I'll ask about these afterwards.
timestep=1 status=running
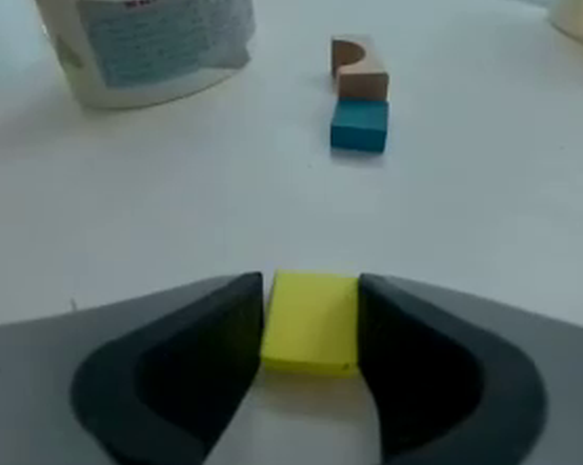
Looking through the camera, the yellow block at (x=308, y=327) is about 11.8 cm away.
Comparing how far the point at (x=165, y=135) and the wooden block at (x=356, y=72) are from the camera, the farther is the point at (x=165, y=135).
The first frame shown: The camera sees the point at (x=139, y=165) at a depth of 17.5 cm.
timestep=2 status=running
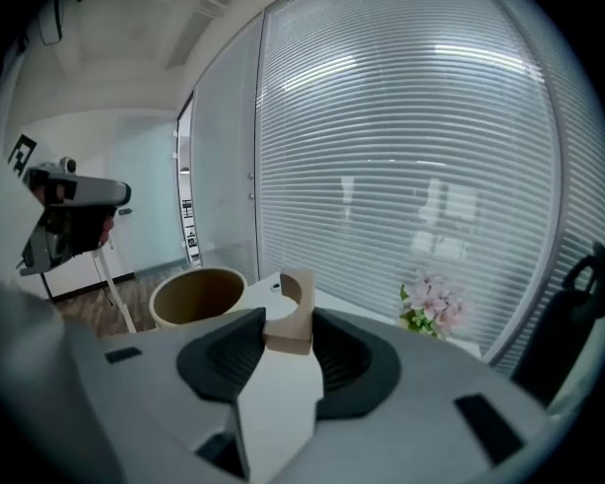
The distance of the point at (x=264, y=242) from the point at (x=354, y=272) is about 44.5 cm.
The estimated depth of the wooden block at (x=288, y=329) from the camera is 9.6 cm.
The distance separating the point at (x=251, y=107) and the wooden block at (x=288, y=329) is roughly 87.5 cm.
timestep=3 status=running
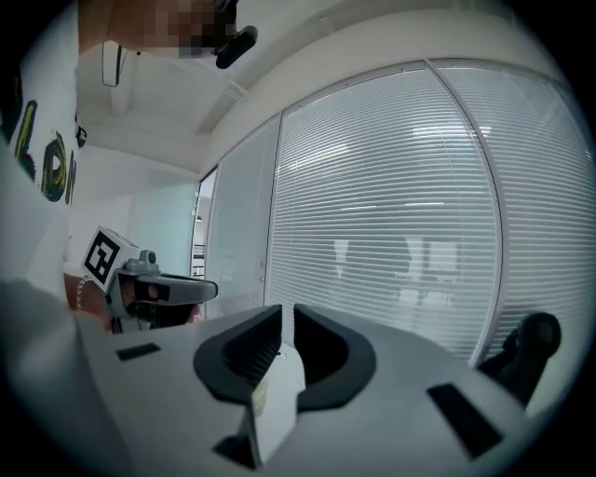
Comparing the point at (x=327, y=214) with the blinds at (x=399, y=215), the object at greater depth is the point at (x=327, y=214).
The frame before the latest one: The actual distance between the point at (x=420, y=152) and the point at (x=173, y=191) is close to 265.2 cm.
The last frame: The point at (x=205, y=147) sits 208.5 cm from the camera.
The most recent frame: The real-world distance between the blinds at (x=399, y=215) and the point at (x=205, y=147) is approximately 306.1 cm.
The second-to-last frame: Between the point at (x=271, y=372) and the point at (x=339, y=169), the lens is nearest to the point at (x=271, y=372).
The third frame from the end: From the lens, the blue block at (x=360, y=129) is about 15.6 cm away.
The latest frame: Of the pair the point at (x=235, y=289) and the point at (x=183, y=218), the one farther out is the point at (x=183, y=218).
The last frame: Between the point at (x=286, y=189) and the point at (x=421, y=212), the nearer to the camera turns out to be the point at (x=421, y=212).
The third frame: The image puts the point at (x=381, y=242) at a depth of 49.2 cm.
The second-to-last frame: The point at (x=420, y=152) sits 29.4 cm from the camera.
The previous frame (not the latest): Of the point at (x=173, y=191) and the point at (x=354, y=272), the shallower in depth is the point at (x=354, y=272).
